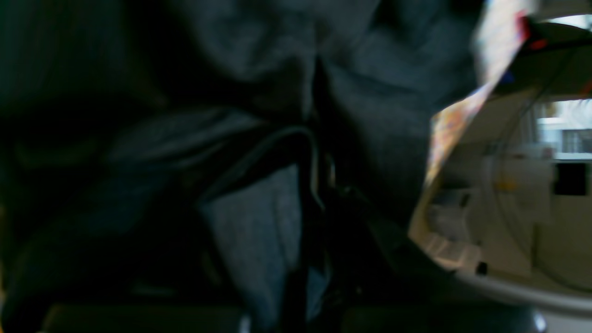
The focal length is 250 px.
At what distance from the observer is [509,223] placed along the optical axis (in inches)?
85.47

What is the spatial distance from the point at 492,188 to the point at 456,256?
746 mm

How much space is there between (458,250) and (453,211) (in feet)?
1.010

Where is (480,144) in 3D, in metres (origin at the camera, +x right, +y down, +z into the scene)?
(1.558, -0.217, 2.166)

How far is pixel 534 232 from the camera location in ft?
6.920

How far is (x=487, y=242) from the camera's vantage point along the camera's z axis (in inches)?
88.63

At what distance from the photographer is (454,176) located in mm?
2299

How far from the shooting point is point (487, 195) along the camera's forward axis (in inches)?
86.53

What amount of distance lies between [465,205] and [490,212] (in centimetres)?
41.5

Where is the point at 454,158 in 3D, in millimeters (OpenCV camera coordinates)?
(1418, -94, 2302)

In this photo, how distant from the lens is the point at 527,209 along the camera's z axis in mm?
2113

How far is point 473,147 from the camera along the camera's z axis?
2204 millimetres

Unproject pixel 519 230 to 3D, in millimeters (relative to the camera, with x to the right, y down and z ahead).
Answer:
(1896, 529, 2150)

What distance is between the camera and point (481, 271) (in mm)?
1966

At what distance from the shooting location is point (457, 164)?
7.492 ft
